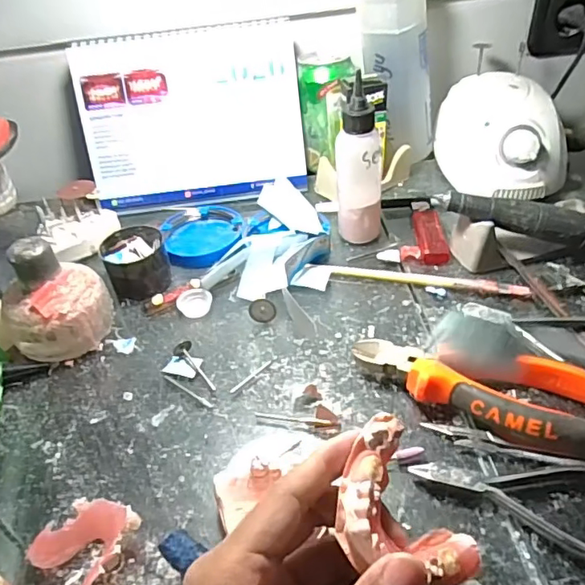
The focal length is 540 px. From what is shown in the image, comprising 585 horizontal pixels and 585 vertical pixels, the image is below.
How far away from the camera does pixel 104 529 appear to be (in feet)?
0.969

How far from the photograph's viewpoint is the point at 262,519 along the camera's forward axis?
200mm

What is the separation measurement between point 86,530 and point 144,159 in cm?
34.9

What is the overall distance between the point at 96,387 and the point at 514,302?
31.6 cm

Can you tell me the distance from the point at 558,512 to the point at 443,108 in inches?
16.38

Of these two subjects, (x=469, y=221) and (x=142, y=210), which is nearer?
(x=469, y=221)

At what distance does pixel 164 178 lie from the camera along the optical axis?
0.533 meters

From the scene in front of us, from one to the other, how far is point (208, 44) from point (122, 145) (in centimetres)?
12.5

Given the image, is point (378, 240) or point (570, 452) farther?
point (378, 240)

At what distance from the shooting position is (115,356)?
403 mm

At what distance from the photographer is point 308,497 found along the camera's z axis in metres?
0.212

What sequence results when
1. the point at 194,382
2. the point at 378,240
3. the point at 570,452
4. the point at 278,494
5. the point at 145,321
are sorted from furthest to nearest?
the point at 378,240
the point at 145,321
the point at 194,382
the point at 570,452
the point at 278,494

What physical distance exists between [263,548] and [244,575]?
0.46 inches

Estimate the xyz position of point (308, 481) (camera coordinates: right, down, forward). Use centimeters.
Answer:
(0.6, 7.5, 21.2)

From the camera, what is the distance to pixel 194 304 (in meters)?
0.432

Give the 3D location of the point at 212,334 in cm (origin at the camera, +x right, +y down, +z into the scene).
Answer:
(-6.1, 3.2, 41.3)

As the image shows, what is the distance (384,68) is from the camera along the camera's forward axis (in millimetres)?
514

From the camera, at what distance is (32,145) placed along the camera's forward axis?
0.595 metres

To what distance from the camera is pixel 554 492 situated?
298 mm

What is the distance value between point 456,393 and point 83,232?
354 mm

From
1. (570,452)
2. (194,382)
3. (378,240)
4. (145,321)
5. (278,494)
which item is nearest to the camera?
(278,494)

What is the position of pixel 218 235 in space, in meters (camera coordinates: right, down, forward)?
(-0.069, -0.053, 0.506)
